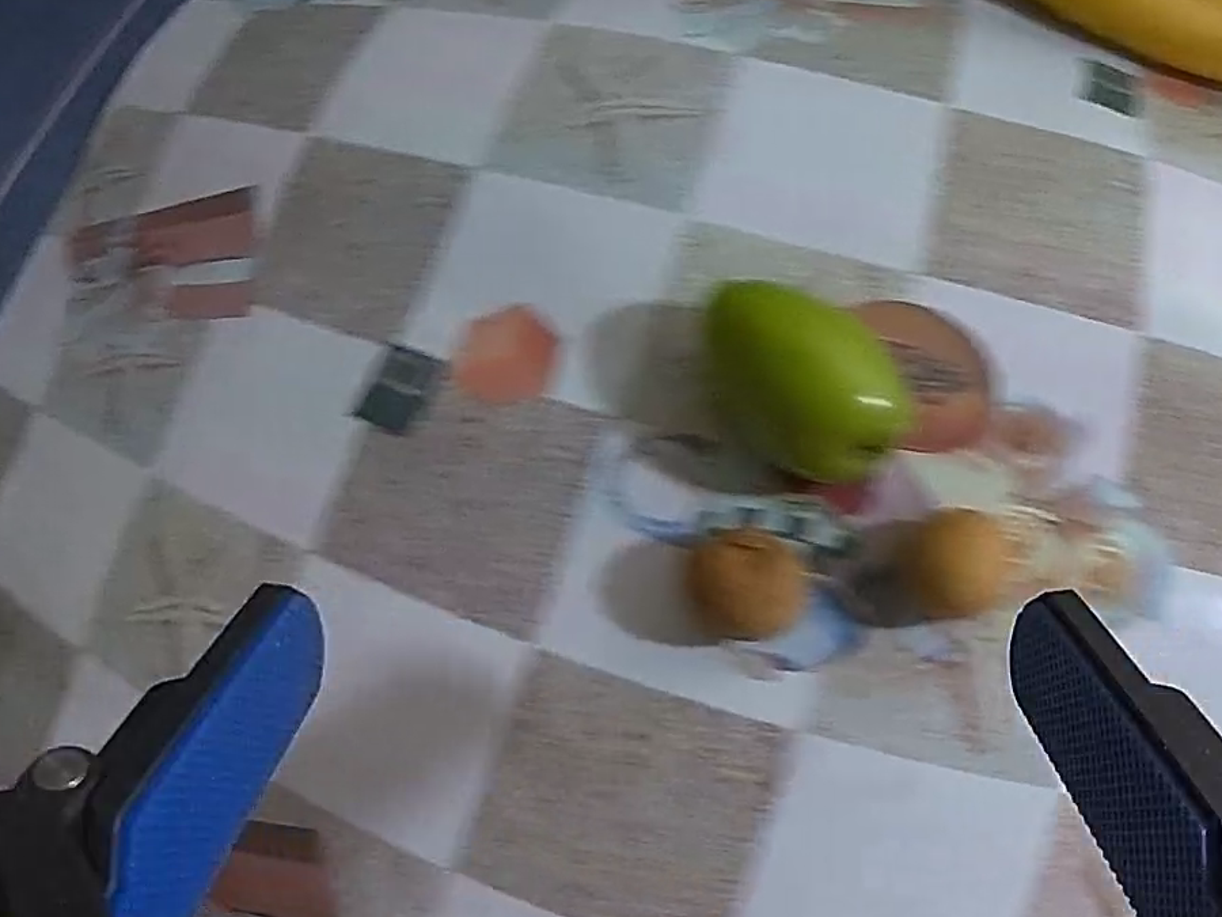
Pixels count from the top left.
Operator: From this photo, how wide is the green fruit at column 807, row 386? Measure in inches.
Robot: The green fruit at column 807, row 386: about 2.0 inches.
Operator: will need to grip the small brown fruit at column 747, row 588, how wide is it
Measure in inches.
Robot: About 1.0 inches across.
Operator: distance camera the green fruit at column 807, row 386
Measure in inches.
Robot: 7.0 inches, roughly.
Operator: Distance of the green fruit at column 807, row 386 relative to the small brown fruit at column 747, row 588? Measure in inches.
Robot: Roughly 1.8 inches.
